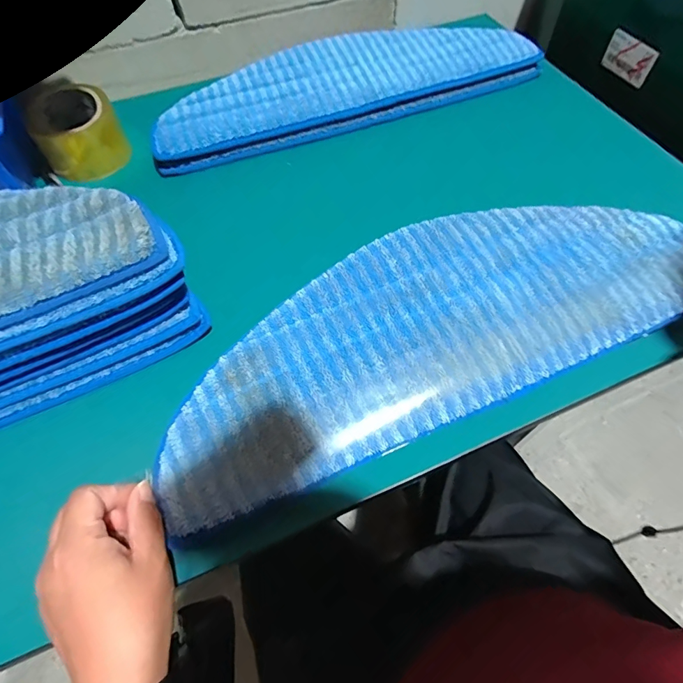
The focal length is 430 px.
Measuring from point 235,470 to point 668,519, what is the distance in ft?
3.700

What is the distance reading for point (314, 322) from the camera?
1.088ft

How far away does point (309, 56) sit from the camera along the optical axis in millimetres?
570

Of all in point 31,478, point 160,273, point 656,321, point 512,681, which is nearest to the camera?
point 512,681

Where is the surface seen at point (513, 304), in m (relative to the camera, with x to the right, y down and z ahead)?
(0.137, -0.029, 0.340)

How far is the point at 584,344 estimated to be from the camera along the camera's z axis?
33.4 centimetres

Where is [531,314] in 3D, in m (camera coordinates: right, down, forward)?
(0.150, -0.021, 0.338)

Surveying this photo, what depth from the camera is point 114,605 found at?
229 millimetres

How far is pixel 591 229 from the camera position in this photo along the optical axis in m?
0.378

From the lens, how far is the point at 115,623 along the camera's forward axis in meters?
0.225

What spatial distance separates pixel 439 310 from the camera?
13.23 inches

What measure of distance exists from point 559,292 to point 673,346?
0.115 m

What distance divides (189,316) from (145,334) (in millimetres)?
38

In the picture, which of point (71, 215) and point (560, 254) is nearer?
point (71, 215)

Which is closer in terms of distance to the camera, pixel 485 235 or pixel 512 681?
pixel 512 681

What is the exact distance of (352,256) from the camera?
359 millimetres

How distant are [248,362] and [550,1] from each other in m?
0.793

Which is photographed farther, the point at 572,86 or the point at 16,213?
the point at 572,86

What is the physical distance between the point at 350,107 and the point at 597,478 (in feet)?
3.281

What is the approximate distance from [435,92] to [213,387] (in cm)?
47.2

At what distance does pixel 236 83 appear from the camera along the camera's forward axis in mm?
543

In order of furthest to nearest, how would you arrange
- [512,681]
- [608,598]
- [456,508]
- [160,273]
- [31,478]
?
[31,478] → [456,508] → [608,598] → [160,273] → [512,681]

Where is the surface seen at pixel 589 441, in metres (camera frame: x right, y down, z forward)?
(0.620, 0.250, 1.074)
